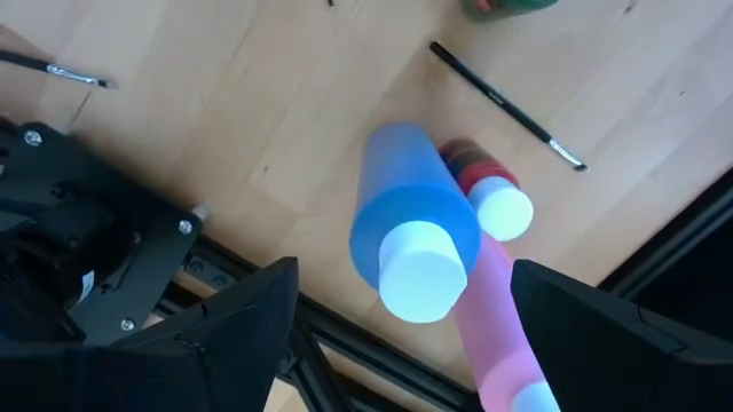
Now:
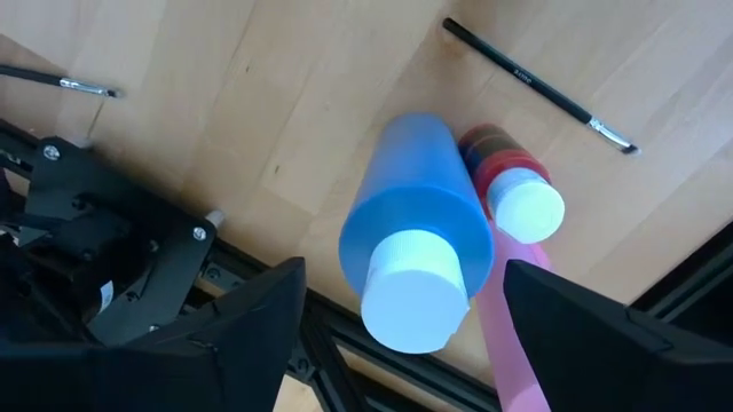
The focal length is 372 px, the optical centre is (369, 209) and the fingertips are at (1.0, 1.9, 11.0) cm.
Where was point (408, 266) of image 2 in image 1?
[421, 248]
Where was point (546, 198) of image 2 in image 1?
[519, 203]
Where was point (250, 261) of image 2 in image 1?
[232, 257]
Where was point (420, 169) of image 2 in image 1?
[417, 172]
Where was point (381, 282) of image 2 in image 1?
[398, 261]
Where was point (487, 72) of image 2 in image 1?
[465, 92]
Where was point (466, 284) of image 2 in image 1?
[464, 266]
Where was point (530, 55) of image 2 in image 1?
[502, 80]
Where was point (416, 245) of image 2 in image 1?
[425, 232]
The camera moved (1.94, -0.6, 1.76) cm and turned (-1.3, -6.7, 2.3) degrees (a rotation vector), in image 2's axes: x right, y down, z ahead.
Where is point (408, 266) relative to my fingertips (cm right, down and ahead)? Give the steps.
In image 1: (421, 248)
Lens distortion: small
With the camera's turn undone = (421, 248) rotated by (1.3, 6.7, -2.3) degrees = (468, 237)
Shift in x = 468 - 408 = 60 px
Pixels from centre = 468 - 369 = 99 px
Depth = (focal length × move right - pixels from centre × move ahead) / shift = (372 × 1.94 - 99 × 1.76) / 60 = (721.68 - 174.24) / 60 = 547.44 / 60 = 9.1 cm
Right of the camera = (x - centre x) × depth / focal length = (408 - 369) × 9.1 / 372 = 1.0 cm
Down from the camera = (y - centre y) × depth / focal length = (266 - 209) × 9.1 / 372 = 1.4 cm
From the fingertips = (right, down, depth) - fingertips = (1.0, 1.4, 9.1) - (1.0, 1.9, 11.0) = (0.0, -0.5, -1.9) cm
Would closing now pinch that exact spot? maybe
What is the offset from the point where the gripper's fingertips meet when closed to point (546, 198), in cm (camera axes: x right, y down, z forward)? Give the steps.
In image 1: (519, 203)
Lens distortion: small
With the camera's turn undone = (519, 203) rotated by (1.3, 6.7, -2.3) degrees = (572, 187)
Shift in x = 572 - 546 = 26 px
Pixels from centre = 572 - 369 = 203 px
Depth = (focal length × move right - pixels from centre × move ahead) / shift = (372 × 1.94 - 203 × 1.76) / 26 = (721.68 - 357.28) / 26 = 364.4 / 26 = 14.0 cm
Right of the camera = (x - centre x) × depth / focal length = (546 - 369) × 14.0 / 372 = 6.7 cm
Down from the camera = (y - centre y) × depth / focal length = (198 - 209) × 14.0 / 372 = -0.4 cm
From the fingertips = (right, down, depth) - fingertips = (6.7, -0.4, 14.0) - (1.0, 1.9, 11.0) = (5.7, -2.3, 3.0) cm
Would closing now pinch that exact spot? no
